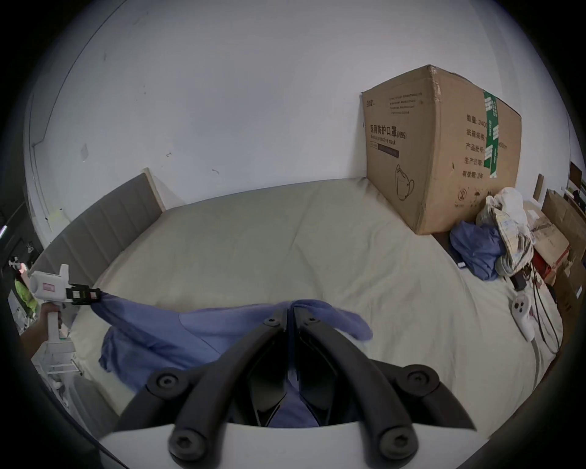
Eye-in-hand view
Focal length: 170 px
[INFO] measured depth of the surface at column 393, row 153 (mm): 551
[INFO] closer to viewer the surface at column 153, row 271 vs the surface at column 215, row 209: surface at column 153, row 271
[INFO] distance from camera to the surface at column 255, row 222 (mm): 673
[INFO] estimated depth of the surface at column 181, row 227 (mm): 790
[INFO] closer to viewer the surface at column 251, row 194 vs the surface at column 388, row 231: surface at column 388, row 231
